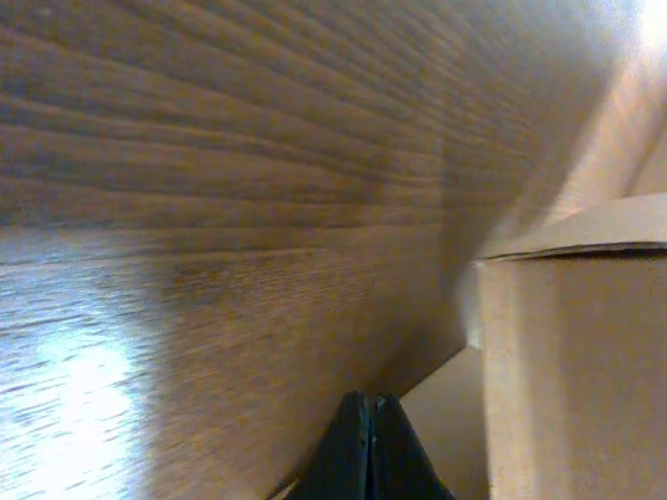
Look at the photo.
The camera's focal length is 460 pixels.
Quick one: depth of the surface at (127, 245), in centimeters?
8.5 cm
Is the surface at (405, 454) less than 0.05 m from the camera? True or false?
False
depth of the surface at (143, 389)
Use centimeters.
10.2 cm
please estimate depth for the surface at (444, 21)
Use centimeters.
12.6 cm
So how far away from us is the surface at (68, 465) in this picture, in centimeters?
9.6 cm
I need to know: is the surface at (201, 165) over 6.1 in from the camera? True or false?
False
